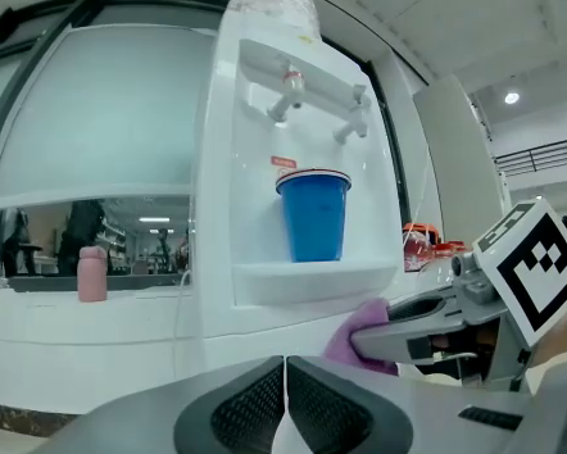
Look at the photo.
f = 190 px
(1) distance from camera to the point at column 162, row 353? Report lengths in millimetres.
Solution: Somewhere near 341mm.
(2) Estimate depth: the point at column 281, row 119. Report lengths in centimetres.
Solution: Somewhere near 24.4cm.
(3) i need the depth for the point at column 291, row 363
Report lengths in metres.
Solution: Somewhere near 0.085m.
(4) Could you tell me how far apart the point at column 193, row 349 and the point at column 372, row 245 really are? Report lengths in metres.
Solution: My estimate is 0.447m.
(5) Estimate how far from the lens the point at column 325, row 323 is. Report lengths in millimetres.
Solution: Approximately 179mm.
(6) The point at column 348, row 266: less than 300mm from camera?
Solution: Yes
